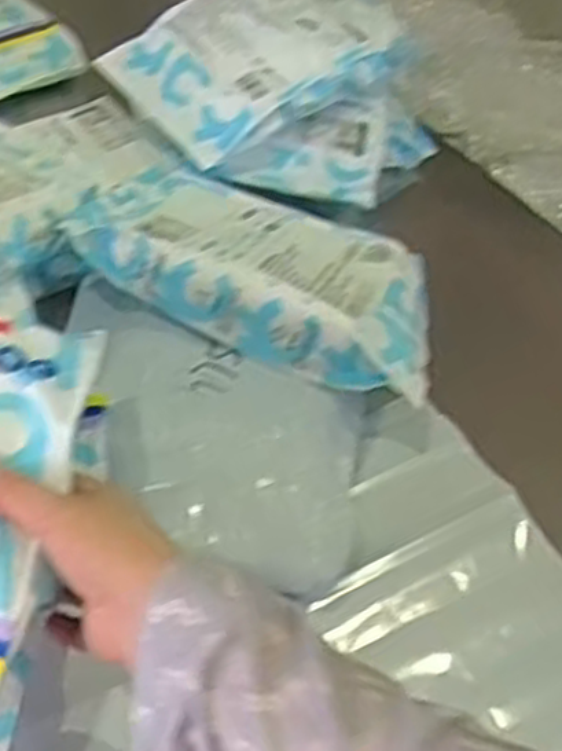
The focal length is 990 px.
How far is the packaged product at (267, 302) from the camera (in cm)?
74.6
